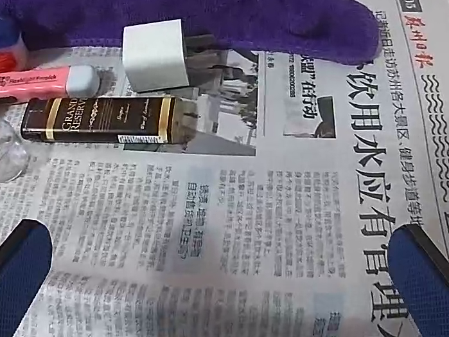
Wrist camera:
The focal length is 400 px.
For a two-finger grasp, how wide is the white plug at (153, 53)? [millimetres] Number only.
30
